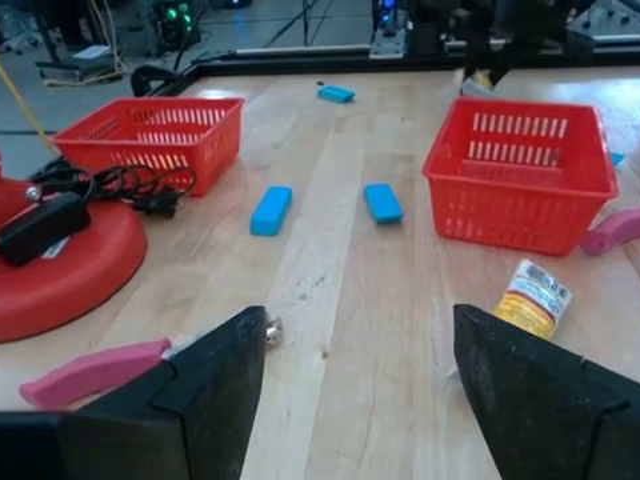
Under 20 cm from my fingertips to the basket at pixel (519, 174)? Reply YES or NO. NO
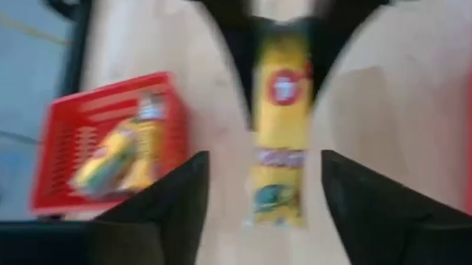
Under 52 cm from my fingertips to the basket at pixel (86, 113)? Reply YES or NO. YES
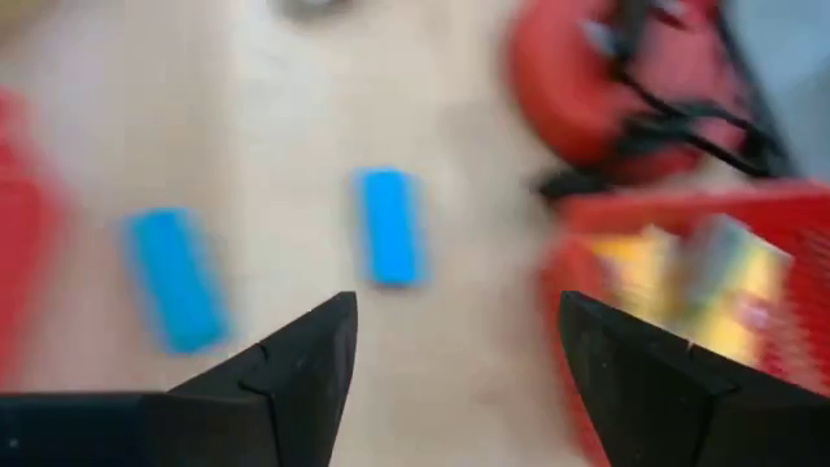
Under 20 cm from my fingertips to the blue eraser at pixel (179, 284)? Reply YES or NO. YES
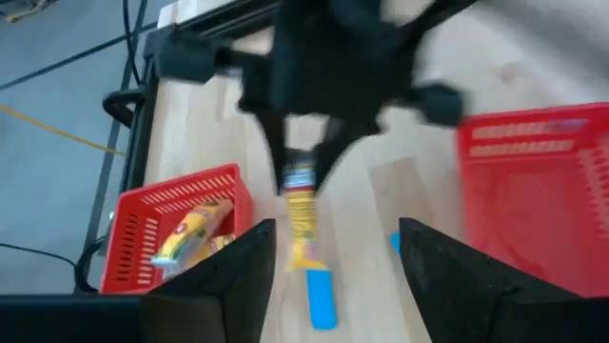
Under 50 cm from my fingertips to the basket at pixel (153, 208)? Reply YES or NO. YES
